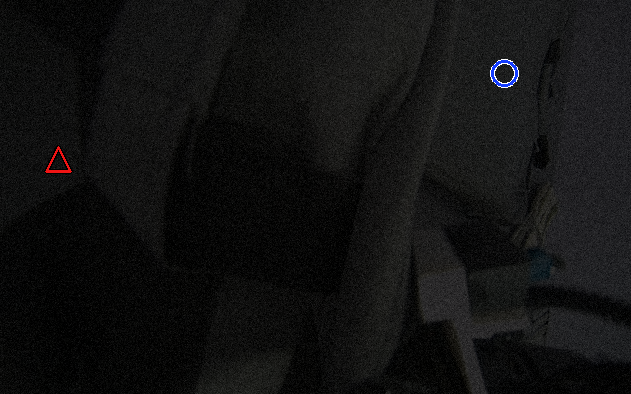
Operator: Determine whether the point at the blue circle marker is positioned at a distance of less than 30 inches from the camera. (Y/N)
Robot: Y.
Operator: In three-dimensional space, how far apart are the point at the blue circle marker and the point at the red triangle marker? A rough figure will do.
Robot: The distance of the point at the blue circle marker from the point at the red triangle marker is about 16 inches.
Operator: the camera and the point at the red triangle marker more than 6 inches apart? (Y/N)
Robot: N.
